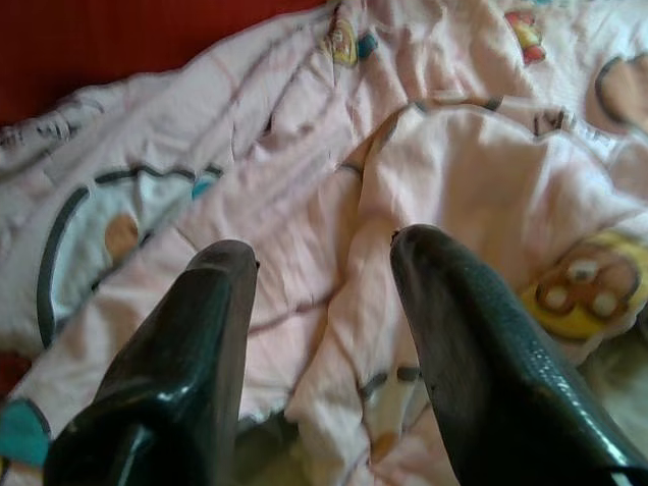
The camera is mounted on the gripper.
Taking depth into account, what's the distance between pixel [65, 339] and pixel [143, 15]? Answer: About 29.4 centimeters
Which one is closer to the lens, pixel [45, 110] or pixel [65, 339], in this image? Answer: Pixel [65, 339]
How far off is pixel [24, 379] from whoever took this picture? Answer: About 27.5 centimeters
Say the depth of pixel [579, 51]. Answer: About 53.4 centimeters
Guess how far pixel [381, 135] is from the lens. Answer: About 34.9 centimeters
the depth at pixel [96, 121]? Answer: About 35.9 centimeters
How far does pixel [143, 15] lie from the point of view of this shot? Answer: About 37.4 centimeters
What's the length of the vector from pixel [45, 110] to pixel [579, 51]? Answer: About 62.9 centimeters
